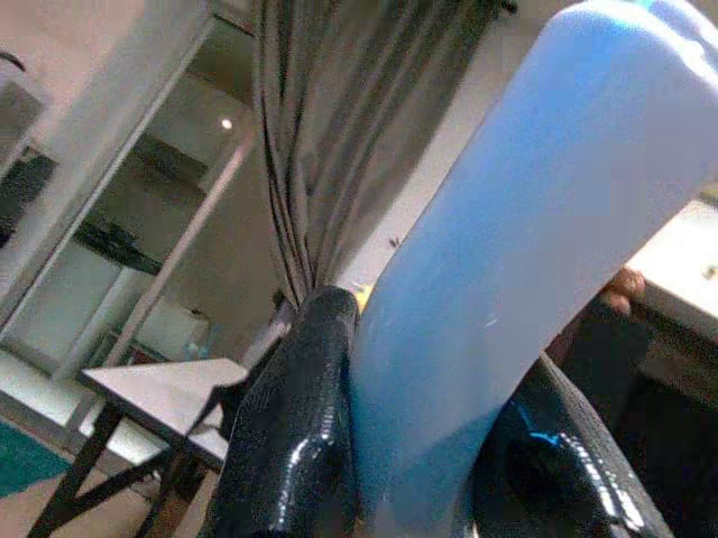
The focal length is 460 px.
(1) Please compute the straight-line distance between pixel [383, 450] and pixel [362, 349]. I need it in centimetres. Reply in plain English.
Solution: Close to 1.4cm.
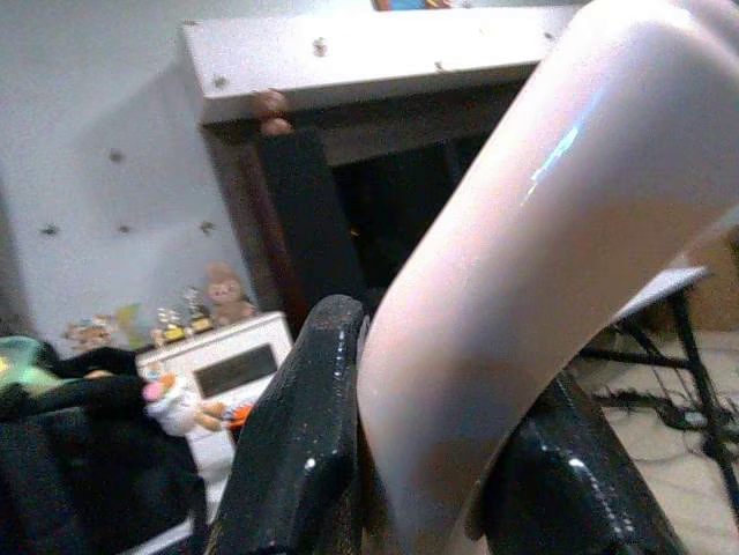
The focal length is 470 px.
(2) Please compute the straight-line distance between pixel [184, 520] and pixel [364, 379]. I need it in centimetres. Reply in plain English.
Solution: Close to 73.1cm.
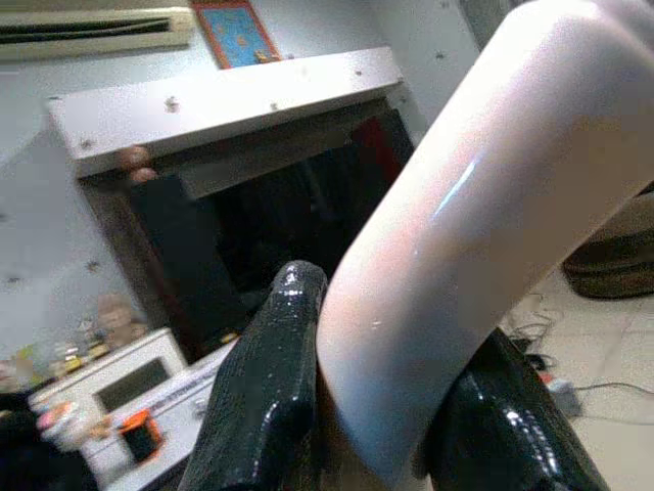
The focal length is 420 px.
(3) Please compute the straight-line distance between pixel [268, 351] and pixel [428, 225]. I need it in centimetres. Reply in plain English.
Solution: Close to 2.8cm.
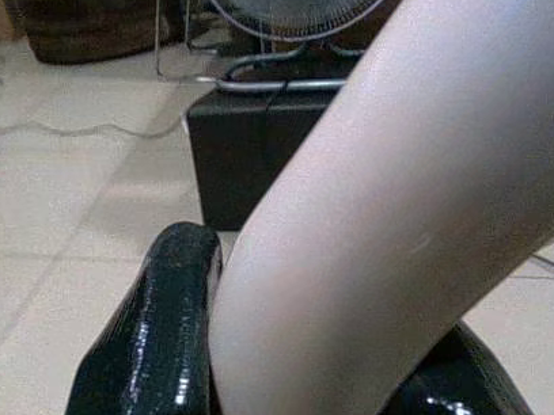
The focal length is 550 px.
(4) Please compute the straight-line distance between pixel [159, 246] and pixel [356, 82]. I need it in centimetres. Reply in plain English.
Solution: Close to 3.3cm.
